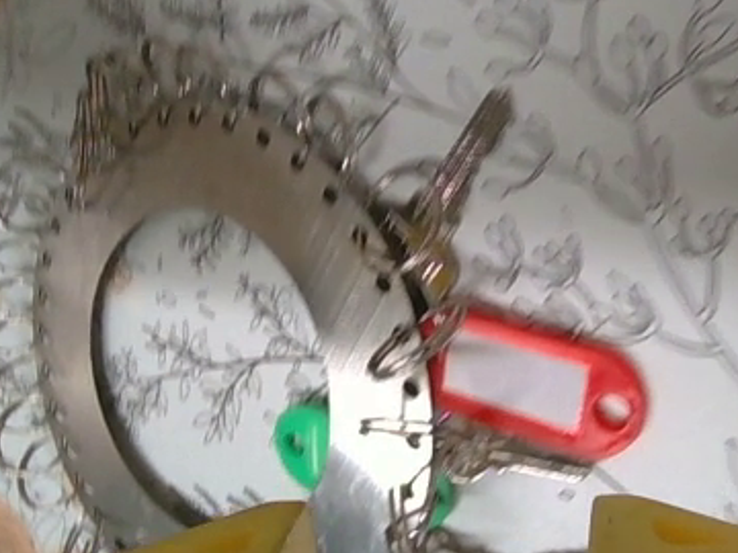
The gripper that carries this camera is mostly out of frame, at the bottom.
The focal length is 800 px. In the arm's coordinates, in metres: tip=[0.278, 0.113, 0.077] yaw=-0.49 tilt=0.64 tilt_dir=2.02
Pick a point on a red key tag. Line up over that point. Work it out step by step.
Red key tag: at (562, 392)
Spot straight below the gripper: (628, 392)
Gap right in the picture: about -0.013 m
Gap up in the picture: about -0.001 m
Picture right, in the arm's axes = (cos(yaw), sin(yaw)) = (cos(-0.49), sin(-0.49)) = (0.882, -0.471)
Picture up, in the arm's axes = (-sin(yaw), cos(yaw)) = (0.471, 0.882)
Move = gap right * picture right + gap up * picture up = -0.013 * (0.882, -0.471) + (-0.001) * (0.471, 0.882) = (-0.012, 0.005) m
New position = tip + move = (0.278, 0.113) + (-0.012, 0.005) = (0.266, 0.118) m
Length of the move = sqrt((-0.012)^2 + 0.005^2) = 0.013 m
Lined up to begin with (within 0.02 m)? 0.013 < 0.02, so yes
